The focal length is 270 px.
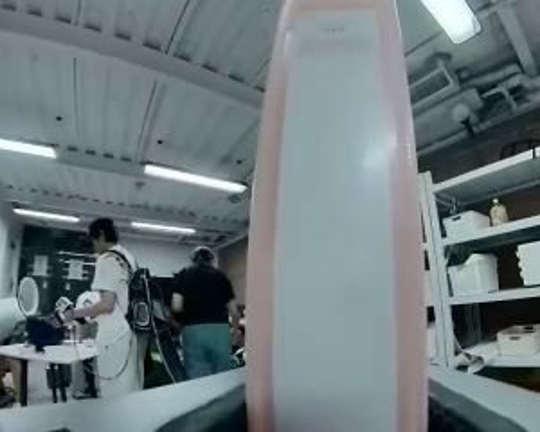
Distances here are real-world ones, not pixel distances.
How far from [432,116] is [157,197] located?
15.312ft

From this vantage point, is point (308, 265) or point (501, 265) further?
point (501, 265)

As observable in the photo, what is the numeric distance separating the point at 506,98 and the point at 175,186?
182.26 inches

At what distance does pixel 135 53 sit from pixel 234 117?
3.919 feet

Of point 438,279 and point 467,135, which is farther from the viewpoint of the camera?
point 467,135

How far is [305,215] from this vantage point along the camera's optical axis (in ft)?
0.218

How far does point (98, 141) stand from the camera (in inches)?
129.40

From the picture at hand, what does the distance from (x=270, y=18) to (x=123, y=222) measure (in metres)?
5.238

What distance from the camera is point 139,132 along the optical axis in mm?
3157

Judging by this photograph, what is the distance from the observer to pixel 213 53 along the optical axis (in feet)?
6.908

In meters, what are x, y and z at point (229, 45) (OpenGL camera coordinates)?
(-0.373, 1.336, -2.024)

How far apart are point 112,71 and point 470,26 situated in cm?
278.8

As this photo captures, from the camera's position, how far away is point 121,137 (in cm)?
323.1

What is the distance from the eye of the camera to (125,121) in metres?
2.938

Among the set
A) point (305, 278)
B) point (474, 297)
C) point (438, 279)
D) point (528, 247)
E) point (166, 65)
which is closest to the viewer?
point (305, 278)

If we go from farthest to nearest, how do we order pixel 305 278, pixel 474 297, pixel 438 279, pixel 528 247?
pixel 438 279 → pixel 474 297 → pixel 528 247 → pixel 305 278

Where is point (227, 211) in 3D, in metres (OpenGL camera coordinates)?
(-0.884, 0.095, -5.802)

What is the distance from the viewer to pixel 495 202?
56.75 inches

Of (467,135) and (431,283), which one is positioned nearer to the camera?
(431,283)

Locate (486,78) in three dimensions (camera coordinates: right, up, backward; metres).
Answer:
(1.727, 1.206, -1.656)

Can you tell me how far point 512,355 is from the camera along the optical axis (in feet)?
3.707

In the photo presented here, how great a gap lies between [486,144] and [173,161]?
383.5 cm

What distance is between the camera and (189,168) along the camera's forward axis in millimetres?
4027
